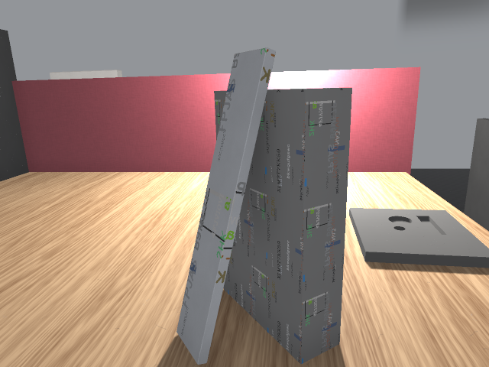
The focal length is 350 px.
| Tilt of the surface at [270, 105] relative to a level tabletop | 90° |
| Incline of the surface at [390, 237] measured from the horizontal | 0° |
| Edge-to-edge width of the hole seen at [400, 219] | 35 millimetres |
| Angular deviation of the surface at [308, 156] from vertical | 0° |
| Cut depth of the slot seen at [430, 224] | 7 millimetres |
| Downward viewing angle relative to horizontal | 15° |
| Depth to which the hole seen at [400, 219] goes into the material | 7 millimetres |
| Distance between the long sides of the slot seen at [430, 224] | 20 millimetres |
